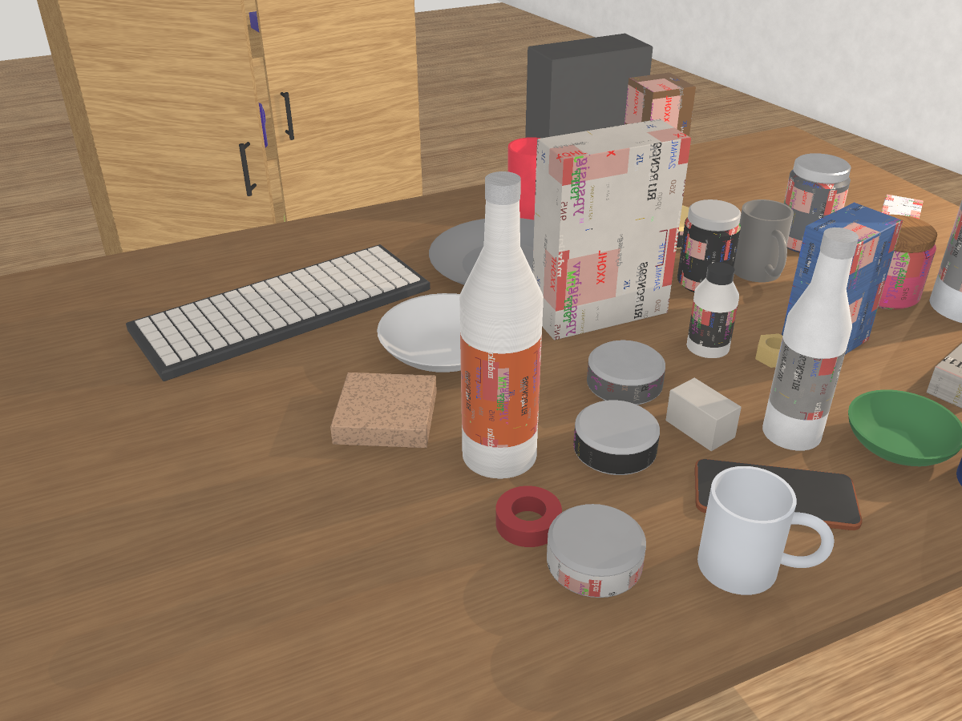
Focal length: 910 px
(1) Camera distance of the box located at (703, 413) in centimeters? No need to be exact. Return JSON.
Solution: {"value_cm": 92}
(2) Give the depth of the spot at (354, 120) relative to the camera. Report lengths in centimeters. No need to be exact. Return JSON.
Solution: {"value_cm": 228}
(3) Between the mug located at (762, 240) and the box located at (703, 413), what's the distance in centimeters? No need to be exact. Return JSON.
Solution: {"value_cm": 36}
(4) Need to know if the spot at (487, 182) is further from the camera than the mug located at (762, 240). Return JSON.
Solution: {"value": false}
(5) From this vantage point, how far off is the jar located at (814, 191) in centimeters? No need to be exact. Return JSON.
Solution: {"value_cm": 122}
(6) Could you estimate how much farther the spot at (530, 242) is from the camera than the spot at (161, 372) in centimeters? No need to be exact. Return JSON.
Solution: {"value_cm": 27}
(7) what is distance of the spot at (527, 223) to the camera
Report lengths in centimeters. No need to be exact. Return JSON.
Solution: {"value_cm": 132}
(8) What's the z-distance of the spot at (958, 264) from the camera in centimeters? No need to be exact. Return JSON.
Solution: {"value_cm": 111}
